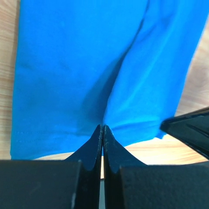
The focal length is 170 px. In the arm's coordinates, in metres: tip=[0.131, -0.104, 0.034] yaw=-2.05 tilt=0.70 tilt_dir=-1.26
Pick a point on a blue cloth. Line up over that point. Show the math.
Blue cloth: at (92, 65)
Going straight down, the gripper lands at: (88, 116)
Gap right in the image ≈ 0.005 m
Gap up in the image ≈ 0.050 m
Image right, in the arm's axes = (cos(yaw), sin(yaw)) = (cos(-2.05), sin(-2.05)) = (-0.461, -0.887)
Image up, in the arm's axes = (-sin(yaw), cos(yaw)) = (0.887, -0.461)
Move = gap right × image right + gap up × image up = 0.005 × (-0.461, -0.887) + 0.050 × (0.887, -0.461) = (0.042, -0.027) m
New position = tip + move = (0.131, -0.104) + (0.042, -0.027) = (0.173, -0.131) m
Length of the move = √(0.042² + (-0.027)²) = 0.050 m
Lined up to begin with (within 0.02 m)? 0.050 ≥ 0.02, so no
